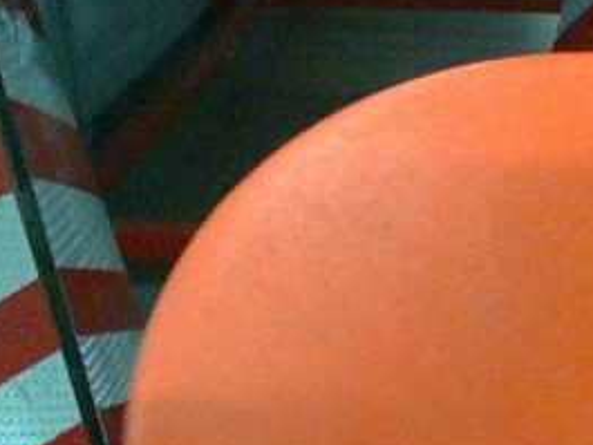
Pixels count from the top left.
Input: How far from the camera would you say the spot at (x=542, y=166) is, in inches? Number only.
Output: 3.5
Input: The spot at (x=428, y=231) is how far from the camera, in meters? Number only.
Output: 0.084
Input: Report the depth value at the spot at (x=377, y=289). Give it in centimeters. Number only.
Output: 8.0
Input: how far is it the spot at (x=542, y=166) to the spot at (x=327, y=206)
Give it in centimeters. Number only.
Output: 2.2
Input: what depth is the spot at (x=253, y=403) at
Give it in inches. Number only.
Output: 3.0
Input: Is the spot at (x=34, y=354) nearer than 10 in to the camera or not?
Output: No.
